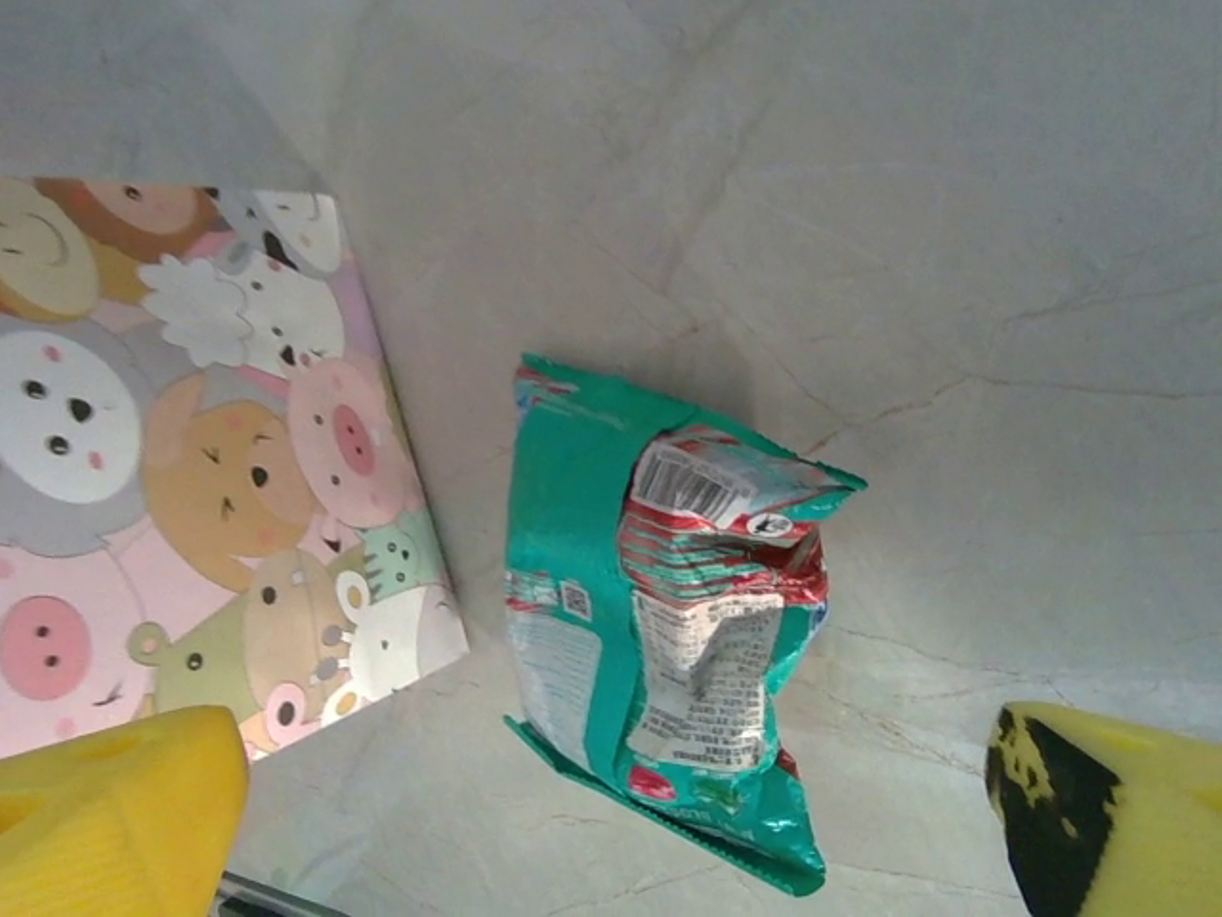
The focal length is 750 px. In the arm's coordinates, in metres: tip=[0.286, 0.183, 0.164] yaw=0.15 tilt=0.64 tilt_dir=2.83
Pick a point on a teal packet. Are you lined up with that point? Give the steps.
Teal packet: pixel (659, 669)
Spot straight below the gripper: (902, 497)
Offset right in the picture: about -0.057 m
Offset up in the picture: about -0.052 m
Picture right, in the arm's axes = (cos(yaw), sin(yaw)) = (cos(0.15), sin(0.15)) = (0.989, 0.149)
Picture up, in the arm's axes = (-sin(yaw), cos(yaw)) = (-0.149, 0.989)
Move = offset right * picture right + offset up * picture up = -0.057 * (0.989, 0.149) + (-0.052) * (-0.149, 0.989) = (-0.049, -0.060) m
New position = tip + move = (0.286, 0.183) + (-0.049, -0.060) = (0.237, 0.123) m
Distance to move = sqrt((-0.049)^2 + (-0.060)^2) = 0.077 m
Lined up (within 0.02 m)? 0.077 >= 0.02, so no
